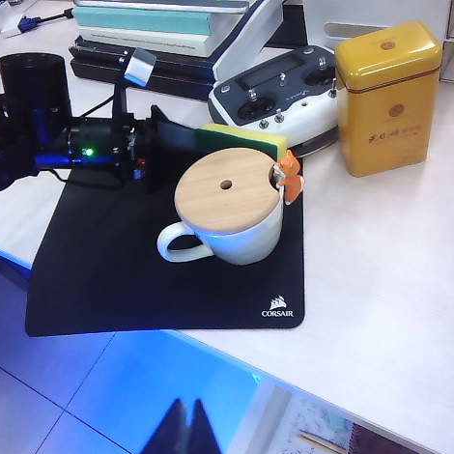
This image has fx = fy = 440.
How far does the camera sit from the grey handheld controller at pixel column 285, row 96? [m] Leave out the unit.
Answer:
0.51
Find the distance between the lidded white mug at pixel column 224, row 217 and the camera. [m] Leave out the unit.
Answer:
0.39
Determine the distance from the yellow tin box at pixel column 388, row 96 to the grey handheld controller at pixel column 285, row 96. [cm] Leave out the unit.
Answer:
14
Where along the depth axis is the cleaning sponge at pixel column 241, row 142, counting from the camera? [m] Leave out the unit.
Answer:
0.46
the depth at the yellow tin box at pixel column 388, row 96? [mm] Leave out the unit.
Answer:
405
